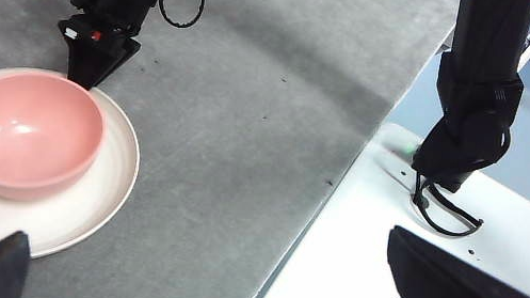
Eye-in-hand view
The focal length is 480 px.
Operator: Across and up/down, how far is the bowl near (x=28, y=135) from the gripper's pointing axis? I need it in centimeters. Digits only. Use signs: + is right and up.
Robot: -17.6, -10.1
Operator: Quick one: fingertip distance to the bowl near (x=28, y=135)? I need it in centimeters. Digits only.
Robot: 38.7
